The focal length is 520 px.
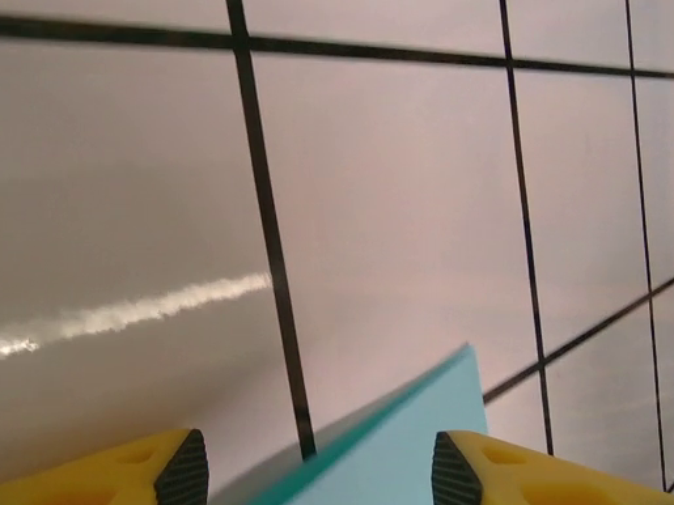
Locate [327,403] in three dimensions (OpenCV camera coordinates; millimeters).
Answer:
(-2, 34, 117)

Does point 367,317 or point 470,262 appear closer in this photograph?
point 367,317

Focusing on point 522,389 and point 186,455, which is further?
point 522,389

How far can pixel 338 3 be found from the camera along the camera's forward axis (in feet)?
0.40

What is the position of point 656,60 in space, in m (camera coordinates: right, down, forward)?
(0.150, -0.090, 0.251)

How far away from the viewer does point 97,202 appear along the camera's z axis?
85 mm

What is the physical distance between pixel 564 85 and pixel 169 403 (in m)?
0.17

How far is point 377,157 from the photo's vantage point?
0.422 ft

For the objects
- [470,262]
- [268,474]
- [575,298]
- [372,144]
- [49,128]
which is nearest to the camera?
[49,128]

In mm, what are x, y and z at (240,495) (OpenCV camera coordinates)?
(-19, 49, 102)

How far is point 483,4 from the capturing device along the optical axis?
15.9cm

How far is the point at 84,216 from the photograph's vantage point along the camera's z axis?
0.08 meters

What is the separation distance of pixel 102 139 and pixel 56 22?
19 mm

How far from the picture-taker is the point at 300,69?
113mm

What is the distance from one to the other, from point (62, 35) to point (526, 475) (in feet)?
0.32

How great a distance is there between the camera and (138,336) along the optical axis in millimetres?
89

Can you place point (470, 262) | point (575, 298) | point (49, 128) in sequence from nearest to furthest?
point (49, 128), point (470, 262), point (575, 298)

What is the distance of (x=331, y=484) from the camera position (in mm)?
117

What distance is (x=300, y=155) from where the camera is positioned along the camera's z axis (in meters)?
0.11

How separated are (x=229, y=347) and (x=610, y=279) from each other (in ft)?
0.58

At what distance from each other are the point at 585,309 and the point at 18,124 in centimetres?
19.4

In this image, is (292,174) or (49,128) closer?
(49,128)
